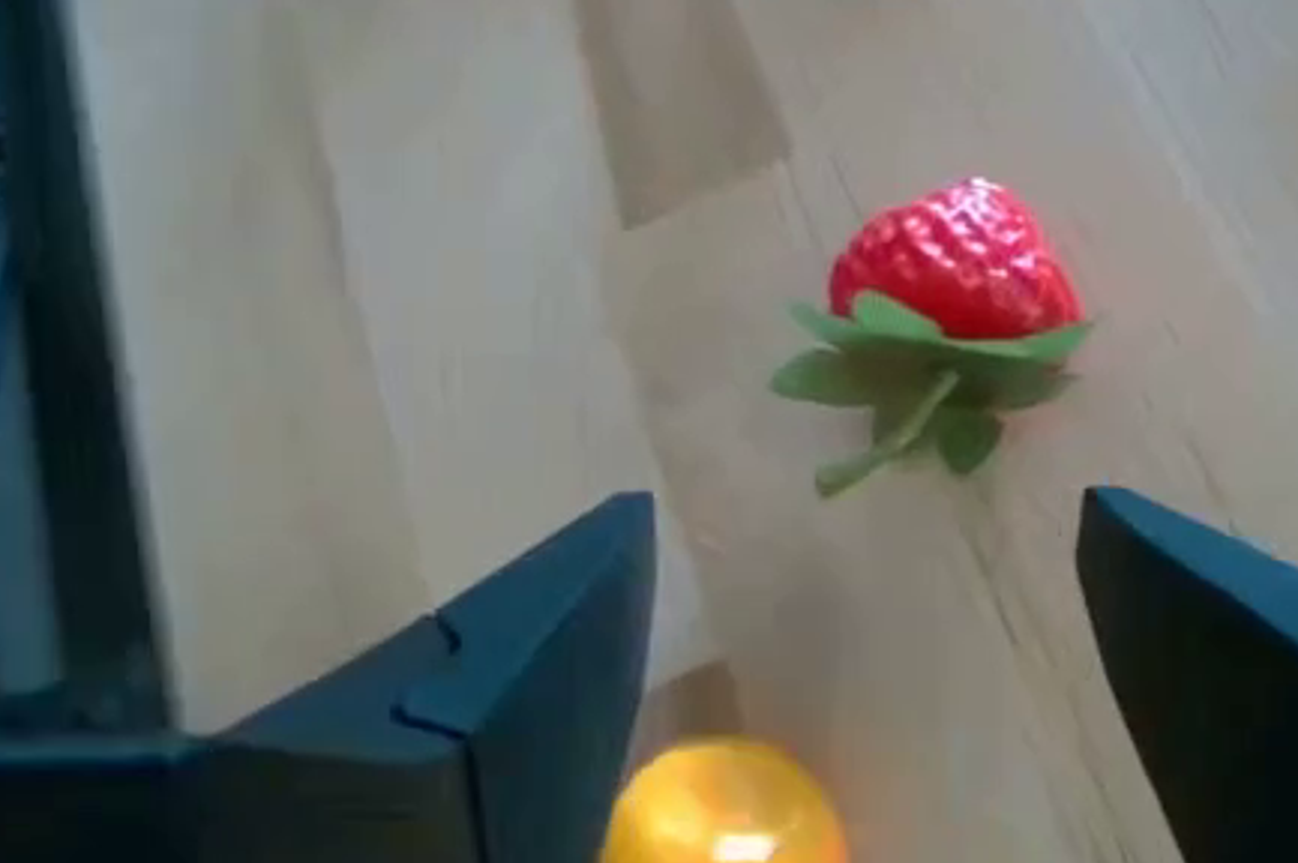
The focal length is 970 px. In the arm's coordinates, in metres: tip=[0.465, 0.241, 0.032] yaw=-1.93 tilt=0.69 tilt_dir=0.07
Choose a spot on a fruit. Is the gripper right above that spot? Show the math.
Fruit: at (723, 825)
Going straight down, the gripper lands at: (934, 538)
Gap right in the picture ≈ -0.022 m
Gap up in the picture ≈ -0.035 m
Picture right, in the arm's axes = (cos(yaw), sin(yaw)) = (cos(-1.93), sin(-1.93)) = (-0.352, -0.936)
Picture up, in the arm's axes = (-sin(yaw), cos(yaw)) = (0.936, -0.352)
Move = gap right × picture right + gap up × picture up = -0.022 × (-0.352, -0.936) + (-0.035) × (0.936, -0.352) = (-0.025, 0.033) m
New position = tip + move = (0.465, 0.241) + (-0.025, 0.033) = (0.440, 0.274) m
Length of the move = √((-0.025)² + 0.033²) = 0.041 m
Lined up (within 0.02 m)? 0.041 ≥ 0.02, so no
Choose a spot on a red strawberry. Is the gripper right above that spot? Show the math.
Red strawberry: at (954, 292)
Going straight down, the gripper lands at: (934, 538)
Gap right in the picture ≈ 0.008 m
Gap up in the picture ≈ 0.028 m
Picture right, in the arm's axes = (cos(yaw), sin(yaw)) = (cos(-1.93), sin(-1.93)) = (-0.352, -0.936)
Picture up, in the arm's axes = (-sin(yaw), cos(yaw)) = (0.936, -0.352)
Move = gap right × picture right + gap up × picture up = 0.008 × (-0.352, -0.936) + 0.028 × (0.936, -0.352) = (0.023, -0.017) m
New position = tip + move = (0.465, 0.241) + (0.023, -0.017) = (0.488, 0.224) m
Length of the move = √(0.023² + (-0.017)²) = 0.029 m
Lined up (within 0.02 m)? 0.029 ≥ 0.02, so no
